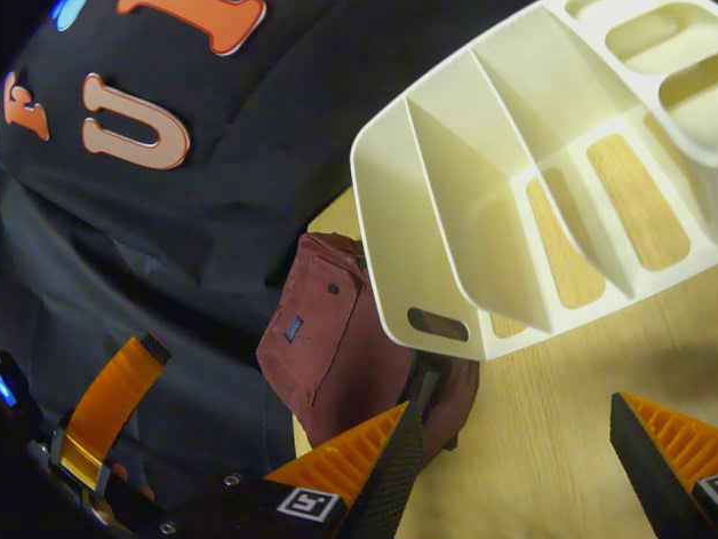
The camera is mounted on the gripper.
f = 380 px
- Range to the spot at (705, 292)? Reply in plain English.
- I'd estimate 7.0 inches.
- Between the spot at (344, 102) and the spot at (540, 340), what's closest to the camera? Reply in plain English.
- The spot at (540, 340) is closer.
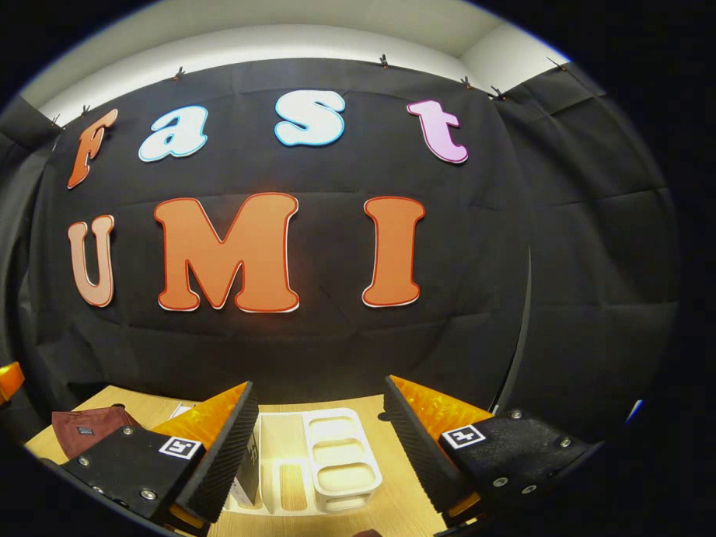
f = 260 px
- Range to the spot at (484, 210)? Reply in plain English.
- I'd estimate 29.9 inches.
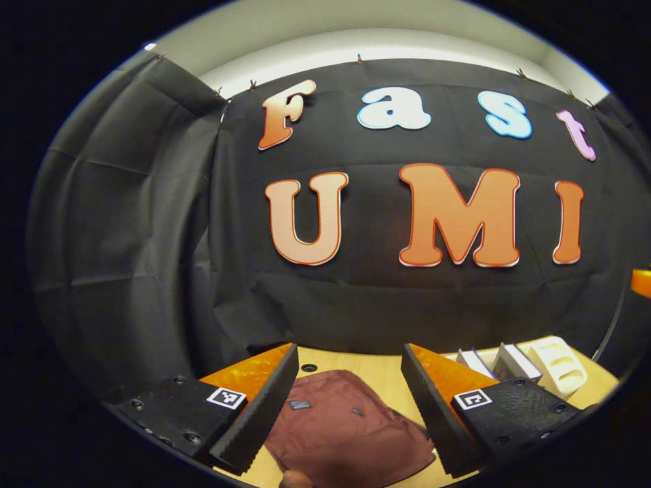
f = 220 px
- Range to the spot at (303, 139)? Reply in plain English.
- I'd estimate 28.3 inches.
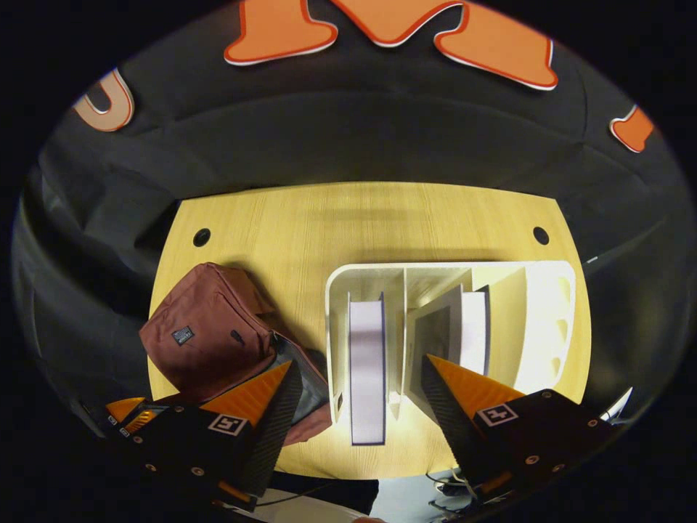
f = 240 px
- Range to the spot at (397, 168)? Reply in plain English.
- I'd estimate 17.4 inches.
